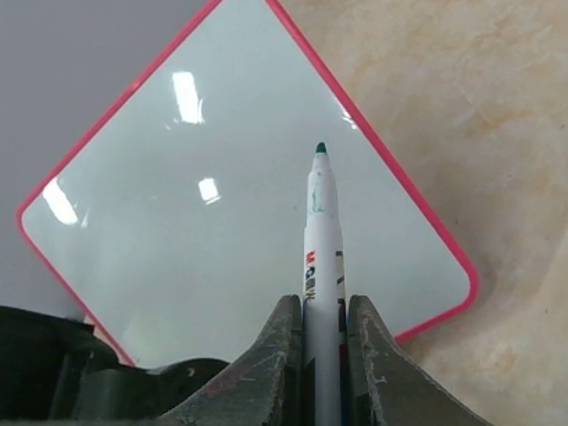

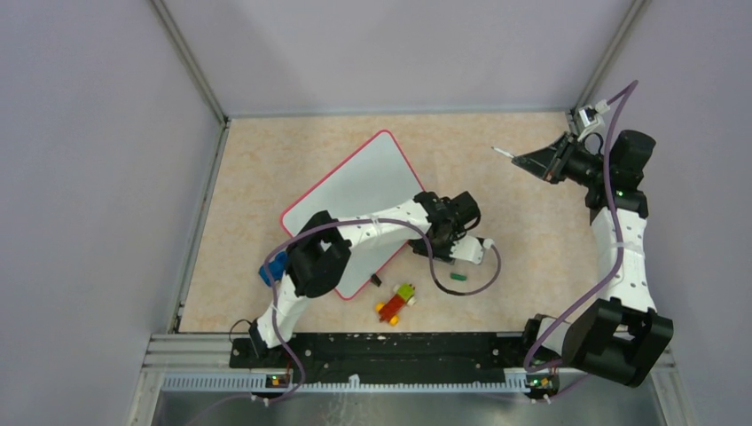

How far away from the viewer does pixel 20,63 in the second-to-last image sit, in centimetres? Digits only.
88.2
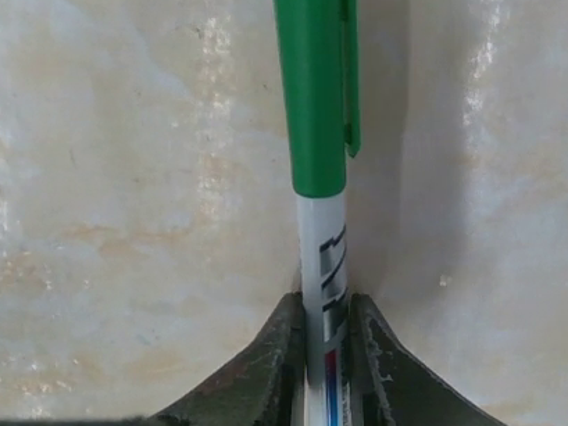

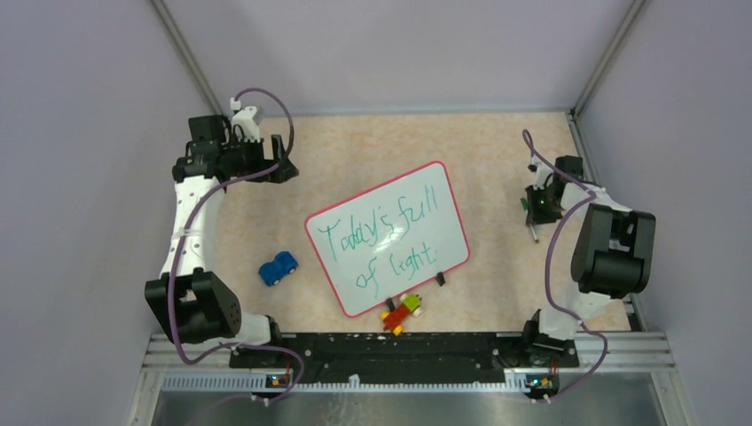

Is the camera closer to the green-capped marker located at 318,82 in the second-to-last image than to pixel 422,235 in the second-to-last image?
yes
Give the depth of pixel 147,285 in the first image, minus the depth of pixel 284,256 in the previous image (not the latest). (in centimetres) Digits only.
39.3
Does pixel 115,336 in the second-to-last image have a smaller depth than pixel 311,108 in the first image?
yes
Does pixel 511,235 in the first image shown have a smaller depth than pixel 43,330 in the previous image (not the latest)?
no
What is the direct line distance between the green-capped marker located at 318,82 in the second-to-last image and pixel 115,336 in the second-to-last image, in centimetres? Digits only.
9.3
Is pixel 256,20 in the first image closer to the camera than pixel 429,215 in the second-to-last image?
no
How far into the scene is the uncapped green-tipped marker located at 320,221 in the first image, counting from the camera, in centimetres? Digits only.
16.0
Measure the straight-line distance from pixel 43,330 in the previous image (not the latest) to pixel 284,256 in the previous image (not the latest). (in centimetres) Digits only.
7.1
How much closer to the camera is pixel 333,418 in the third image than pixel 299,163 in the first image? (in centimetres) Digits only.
29.2
